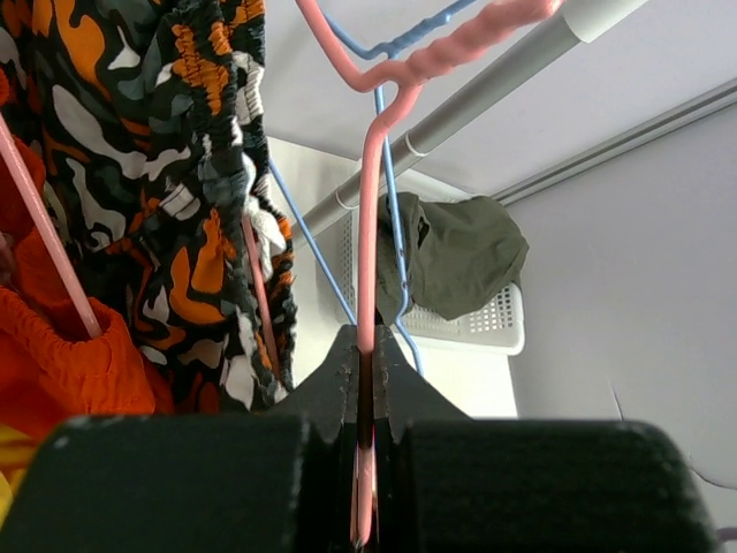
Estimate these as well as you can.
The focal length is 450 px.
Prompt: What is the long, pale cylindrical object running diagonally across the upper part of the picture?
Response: It is a pale grey rod.

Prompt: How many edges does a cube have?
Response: Twelve edges

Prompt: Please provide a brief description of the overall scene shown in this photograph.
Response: A dark gripper is positioned around a pink hanger, with a pale rod and a blue hanger nearby. Brightly coloured and patterned garments hang on the left. In the background, a white basket containing a dark green cloth sits against pale walls.

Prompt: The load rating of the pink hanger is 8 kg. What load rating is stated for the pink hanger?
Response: 8 kg

Prompt: Depth reading at the spot at (x=612, y=245) in mm?
Response: 806

Prompt: Which of the spot at (x=294, y=165) and the spot at (x=554, y=380) is at the greater distance from the camera?
Response: spot at (x=554, y=380)

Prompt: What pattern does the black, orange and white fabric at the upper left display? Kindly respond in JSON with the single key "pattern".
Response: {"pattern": "camouflage"}

Prompt: What's the as-the-crow-flies distance from the spot at (x=612, y=245) to the basket at (x=484, y=328) in mm?
Response: 281

Prompt: I want to know how far the basket at (x=484, y=328) is from the camera. (Unit: mm)
Response: 781

